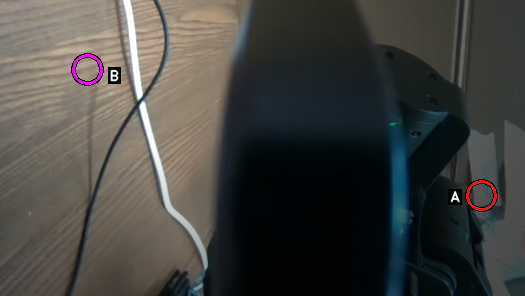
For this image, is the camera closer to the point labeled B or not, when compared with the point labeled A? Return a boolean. True
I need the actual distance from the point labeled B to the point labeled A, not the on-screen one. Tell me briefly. Just about 82 cm.
